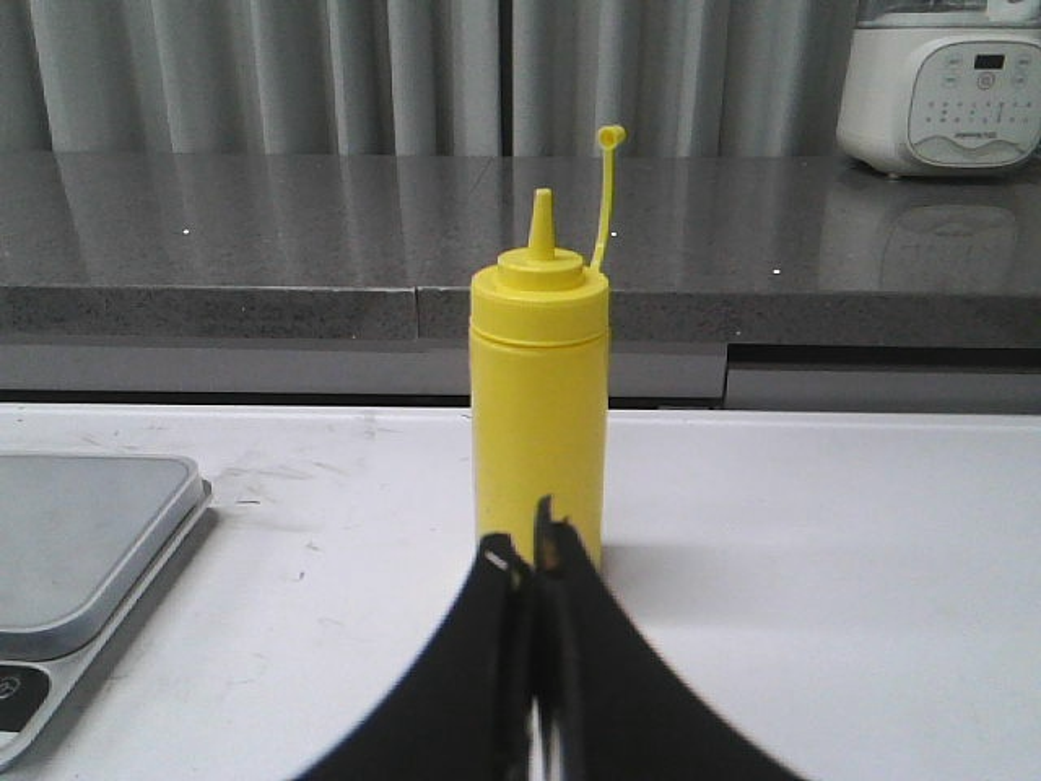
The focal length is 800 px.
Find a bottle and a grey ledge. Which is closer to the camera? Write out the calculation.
Bottle: pixel (539, 407), depth ≈ 33.6 cm
Grey ledge: pixel (244, 244), depth ≈ 68.1 cm
Depths: 33.6 < 68.1
Answer: bottle
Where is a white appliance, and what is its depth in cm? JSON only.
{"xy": [940, 85], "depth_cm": 85.9}
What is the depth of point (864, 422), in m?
0.575
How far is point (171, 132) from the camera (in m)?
1.153
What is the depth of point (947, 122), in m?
0.872
